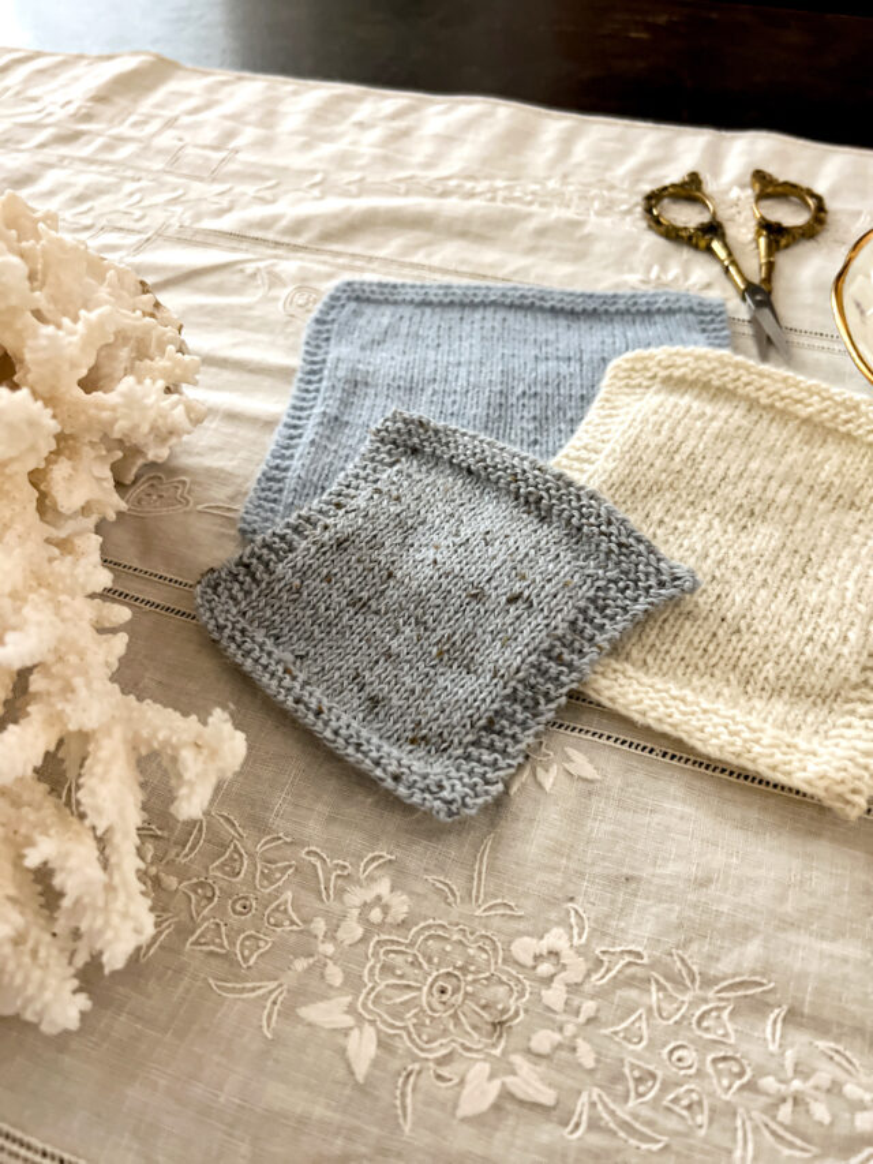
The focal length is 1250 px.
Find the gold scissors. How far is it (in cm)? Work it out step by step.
Pixel: (763, 238)
Edge pixels: (685, 175), (787, 359)
Size in the image = sqrt((787 - 685)^2 + (359 - 175)^2) = 210 px
Actual size: about 7.5 cm
Depth = focal length * actual size / size in the image = 1250 * 7.5 / 210 = 44.6 cm
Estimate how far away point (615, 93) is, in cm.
54.2
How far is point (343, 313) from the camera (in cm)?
42.0
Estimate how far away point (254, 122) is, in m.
0.503
